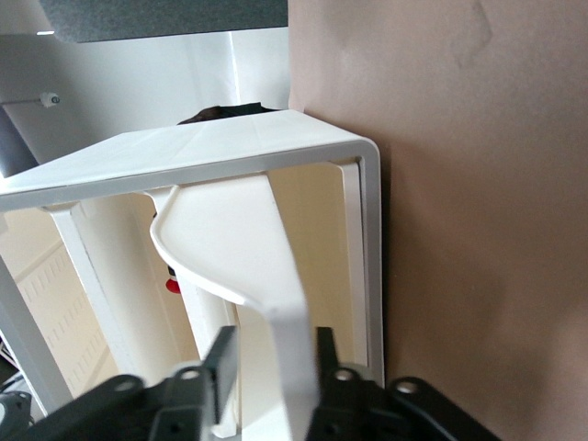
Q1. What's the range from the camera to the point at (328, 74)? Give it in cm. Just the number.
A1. 38.7

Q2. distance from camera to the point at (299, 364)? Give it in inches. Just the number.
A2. 4.6

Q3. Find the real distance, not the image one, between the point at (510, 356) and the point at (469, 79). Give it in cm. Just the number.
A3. 11.9

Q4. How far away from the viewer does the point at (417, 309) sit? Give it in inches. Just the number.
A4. 9.4

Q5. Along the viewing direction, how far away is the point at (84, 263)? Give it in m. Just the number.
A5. 0.251

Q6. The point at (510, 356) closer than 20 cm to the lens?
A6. yes

